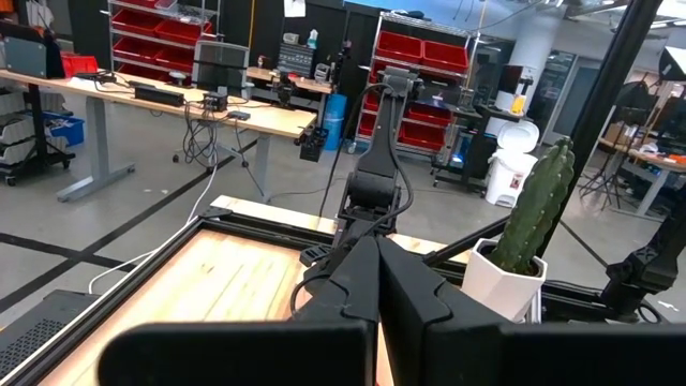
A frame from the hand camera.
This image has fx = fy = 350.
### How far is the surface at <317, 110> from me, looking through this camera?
459.2 cm

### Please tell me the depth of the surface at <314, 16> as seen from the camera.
463.7 cm

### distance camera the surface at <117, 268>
179.5 cm

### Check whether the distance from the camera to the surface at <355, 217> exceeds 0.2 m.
yes

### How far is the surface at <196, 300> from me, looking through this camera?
59.3 cm

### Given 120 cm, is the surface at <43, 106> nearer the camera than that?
no

